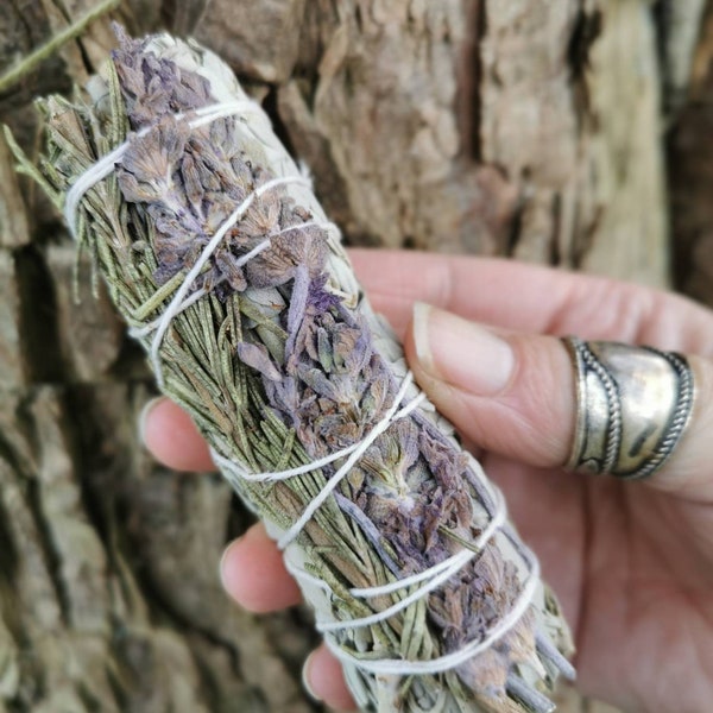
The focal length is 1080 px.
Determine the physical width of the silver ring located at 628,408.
0.8 inches
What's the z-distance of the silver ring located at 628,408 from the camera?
6.8 inches
